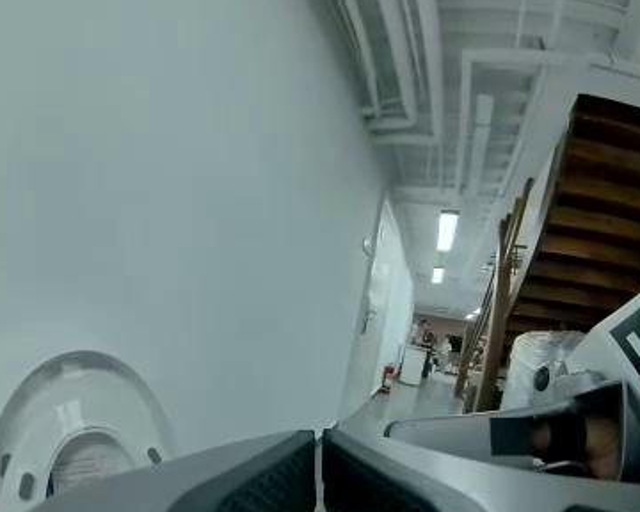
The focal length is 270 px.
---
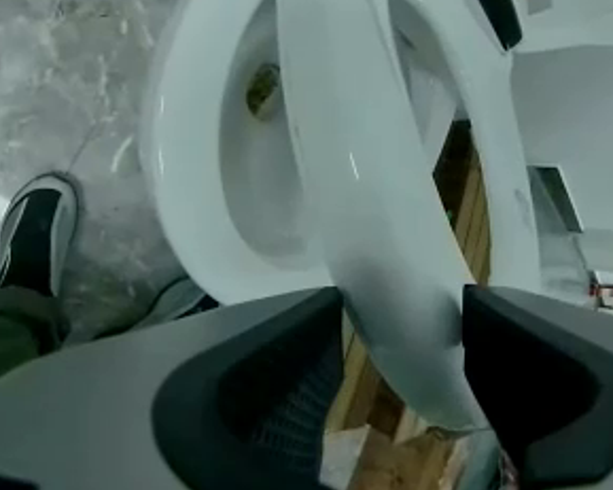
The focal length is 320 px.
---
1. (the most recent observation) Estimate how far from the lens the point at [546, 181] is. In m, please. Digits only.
1.13
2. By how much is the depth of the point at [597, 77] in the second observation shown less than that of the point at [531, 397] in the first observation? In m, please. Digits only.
0.94
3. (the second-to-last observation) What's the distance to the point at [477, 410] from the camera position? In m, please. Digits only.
2.28
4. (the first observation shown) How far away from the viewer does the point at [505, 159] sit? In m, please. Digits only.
2.01
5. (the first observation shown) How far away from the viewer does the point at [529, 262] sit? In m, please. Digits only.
2.01
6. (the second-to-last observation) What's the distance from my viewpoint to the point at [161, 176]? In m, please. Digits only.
0.54
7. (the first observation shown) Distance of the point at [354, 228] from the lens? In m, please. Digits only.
1.73
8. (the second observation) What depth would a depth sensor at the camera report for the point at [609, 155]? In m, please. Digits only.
0.76
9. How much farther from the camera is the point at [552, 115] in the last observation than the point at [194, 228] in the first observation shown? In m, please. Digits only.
0.10
